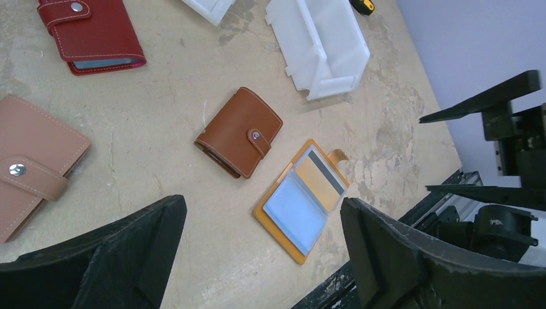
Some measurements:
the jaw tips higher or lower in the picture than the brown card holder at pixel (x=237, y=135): lower
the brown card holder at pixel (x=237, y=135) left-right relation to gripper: left
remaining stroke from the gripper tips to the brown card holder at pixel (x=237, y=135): 7 inches
